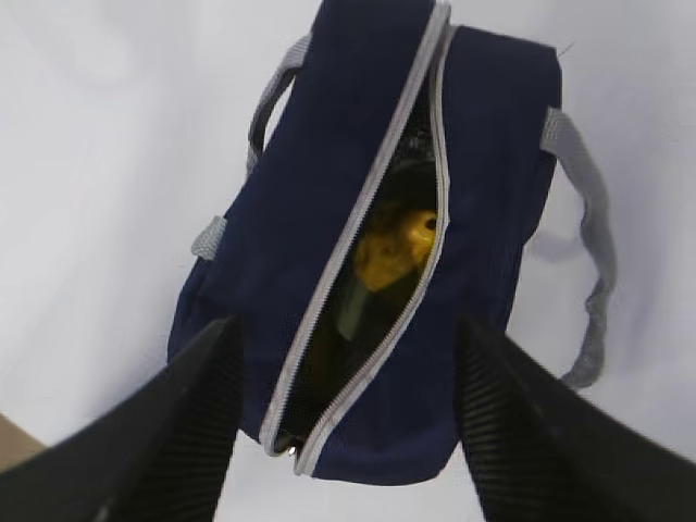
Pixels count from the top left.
**Question:** Is it true that advancing the gripper 5.3 centimetres would make its fingertips overshoot the lunch bag seen at 477,162?
**Answer:** nope

**Question:** In the wrist camera's frame, what's the left/right, up/down and forward/back translation from the lunch bag seen at 477,162 to the pear seen at 392,248? (Unit: centimetres) Use signs: + is left and down and forward.
**Answer:** [3.2, 3.9, 7.0]

